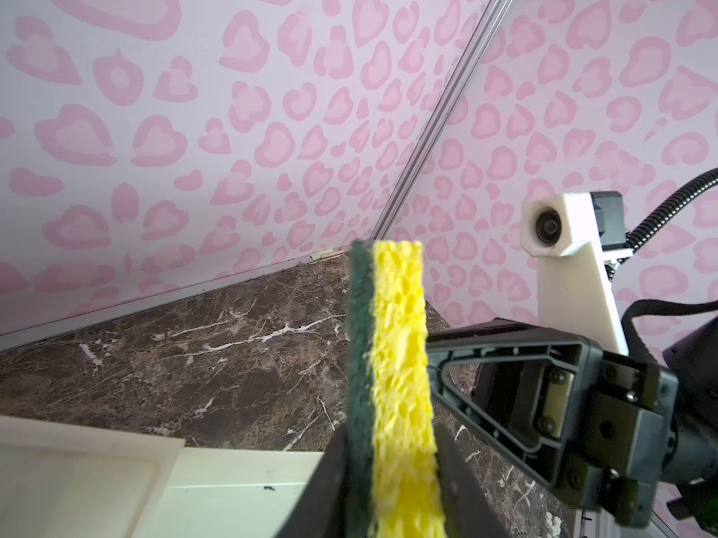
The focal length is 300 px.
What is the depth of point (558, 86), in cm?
60.2
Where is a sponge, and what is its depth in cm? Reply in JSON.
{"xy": [394, 505], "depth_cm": 6.2}
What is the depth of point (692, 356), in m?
0.167
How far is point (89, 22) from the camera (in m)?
0.270
